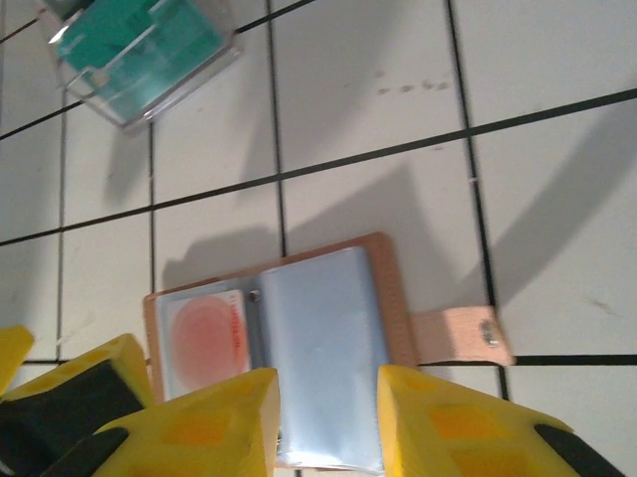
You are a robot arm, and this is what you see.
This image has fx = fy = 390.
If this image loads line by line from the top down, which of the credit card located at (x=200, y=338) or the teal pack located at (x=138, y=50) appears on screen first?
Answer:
the teal pack
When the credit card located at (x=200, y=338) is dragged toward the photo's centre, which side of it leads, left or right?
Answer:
right
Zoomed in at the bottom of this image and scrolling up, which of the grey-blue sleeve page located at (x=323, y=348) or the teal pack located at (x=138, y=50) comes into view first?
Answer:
the grey-blue sleeve page
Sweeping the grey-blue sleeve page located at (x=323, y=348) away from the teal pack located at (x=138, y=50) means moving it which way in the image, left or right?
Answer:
right
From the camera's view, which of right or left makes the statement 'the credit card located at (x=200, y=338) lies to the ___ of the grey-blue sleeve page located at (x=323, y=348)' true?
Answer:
left
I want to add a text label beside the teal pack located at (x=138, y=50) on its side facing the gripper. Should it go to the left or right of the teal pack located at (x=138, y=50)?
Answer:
right
